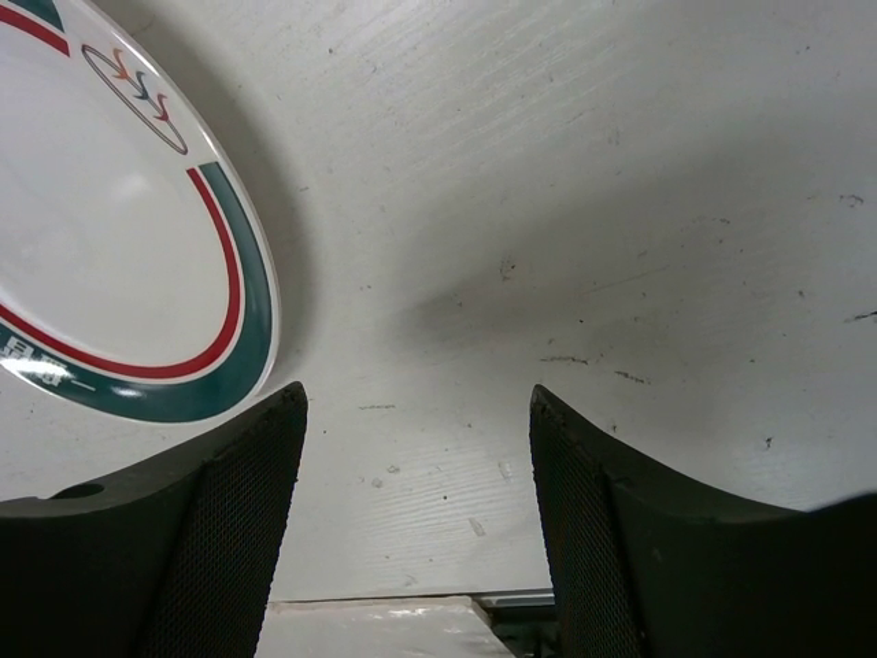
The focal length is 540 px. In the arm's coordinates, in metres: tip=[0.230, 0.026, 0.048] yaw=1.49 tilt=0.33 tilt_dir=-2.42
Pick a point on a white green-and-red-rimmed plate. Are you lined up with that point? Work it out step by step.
White green-and-red-rimmed plate: at (111, 247)
Where the gripper would land: (449, 315)
Gap right in the image ≈ -0.125 m
Gap up in the image ≈ 0.010 m
Image right, in the arm's axes = (cos(yaw), sin(yaw)) = (cos(1.49), sin(1.49)) = (0.081, 0.997)
Image up, in the arm's axes = (-sin(yaw), cos(yaw)) = (-0.997, 0.081)
Move = gap right * image right + gap up * image up = -0.125 * (0.081, 0.997) + 0.010 * (-0.997, 0.081) = (-0.020, -0.124) m
New position = tip + move = (0.230, 0.026) + (-0.020, -0.124) = (0.210, -0.098) m
Distance to move = sqrt((-0.020)^2 + (-0.124)^2) = 0.126 m
Lined up (within 0.02 m)? 0.126 >= 0.02, so no
